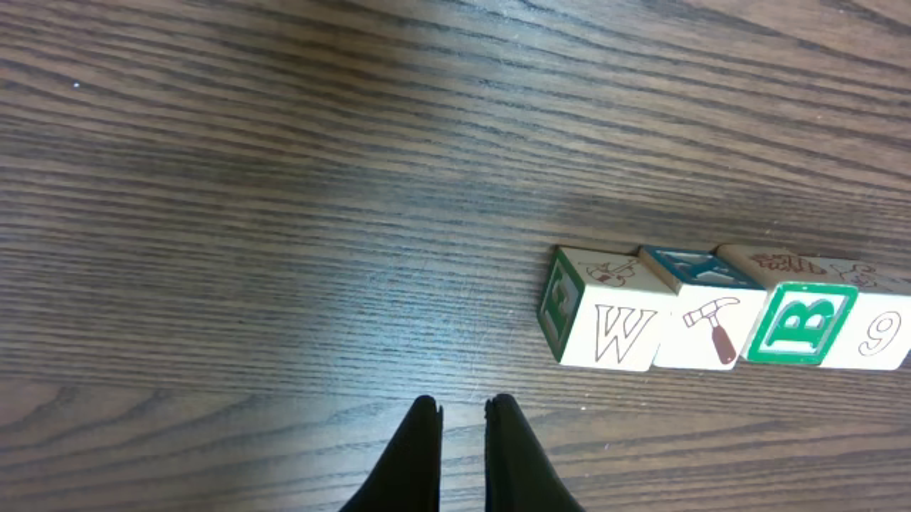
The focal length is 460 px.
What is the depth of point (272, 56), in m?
0.13
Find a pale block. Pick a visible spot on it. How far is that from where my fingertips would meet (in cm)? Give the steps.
Where the fingertips would meet: at (452, 420), depth: about 9.5 cm
Pale block: at (605, 299), depth: about 13.5 cm
Forward = object depth - fingertip depth = 13.5 - 9.5 = 4.0 cm
Right of the fingertips: about 4.5 cm
Down from the fingertips: about -2.1 cm
Straight-line distance = sqrt(forward^2 + right^2 + down^2) = sqrt(4.0^2 + 4.5^2 + (-2.1)^2) = 6.4 cm
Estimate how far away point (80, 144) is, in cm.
13.1
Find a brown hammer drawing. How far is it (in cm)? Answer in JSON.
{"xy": [706, 312], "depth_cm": 14.1}
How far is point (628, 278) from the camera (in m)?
0.14
